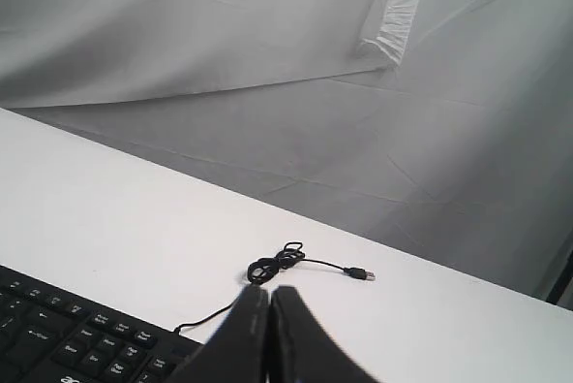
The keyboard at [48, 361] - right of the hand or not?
No.

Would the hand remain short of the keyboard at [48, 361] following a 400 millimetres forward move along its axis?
No.

